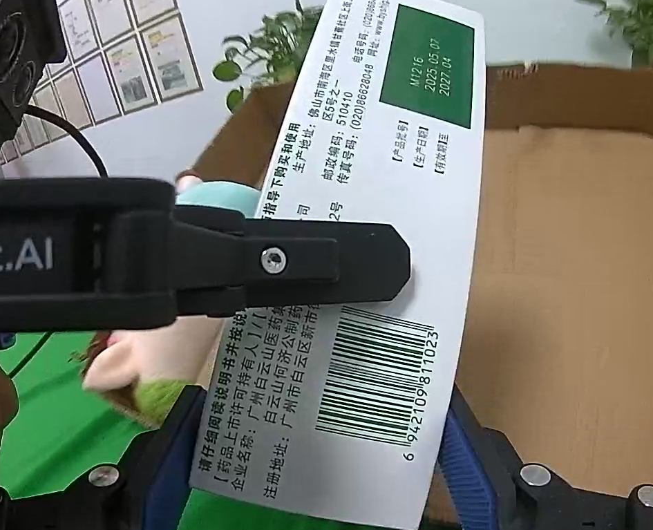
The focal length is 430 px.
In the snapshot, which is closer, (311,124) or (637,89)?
(311,124)

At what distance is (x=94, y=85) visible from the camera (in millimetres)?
1836

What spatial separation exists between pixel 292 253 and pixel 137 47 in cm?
197.5

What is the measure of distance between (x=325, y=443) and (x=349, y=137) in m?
0.085

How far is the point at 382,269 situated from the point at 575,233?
0.915 feet

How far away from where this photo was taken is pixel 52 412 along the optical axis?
0.336 meters

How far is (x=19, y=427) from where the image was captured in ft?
1.069

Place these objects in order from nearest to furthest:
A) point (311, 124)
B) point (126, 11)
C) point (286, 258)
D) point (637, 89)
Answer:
point (286, 258), point (311, 124), point (637, 89), point (126, 11)

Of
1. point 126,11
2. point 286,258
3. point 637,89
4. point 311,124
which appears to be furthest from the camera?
point 126,11

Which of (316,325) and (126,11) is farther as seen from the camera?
(126,11)

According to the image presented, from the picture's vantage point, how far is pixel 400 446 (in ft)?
0.329

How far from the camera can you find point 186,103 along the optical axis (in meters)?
1.657

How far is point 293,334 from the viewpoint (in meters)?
0.105

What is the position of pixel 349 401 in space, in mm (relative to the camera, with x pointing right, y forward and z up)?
(6, 102, -34)

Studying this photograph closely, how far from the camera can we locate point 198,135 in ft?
5.664

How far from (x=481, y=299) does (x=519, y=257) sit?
5.0 centimetres

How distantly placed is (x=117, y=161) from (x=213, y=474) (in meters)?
2.360

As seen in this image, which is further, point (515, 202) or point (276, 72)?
point (276, 72)

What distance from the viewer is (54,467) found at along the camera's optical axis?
0.924ft

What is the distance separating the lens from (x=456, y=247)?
0.115m

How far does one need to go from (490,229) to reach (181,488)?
31.5 cm

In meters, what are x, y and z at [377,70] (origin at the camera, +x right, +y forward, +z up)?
(0.017, 0.131, 0.065)

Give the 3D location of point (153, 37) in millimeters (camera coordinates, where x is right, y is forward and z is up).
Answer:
(-732, 1524, 980)
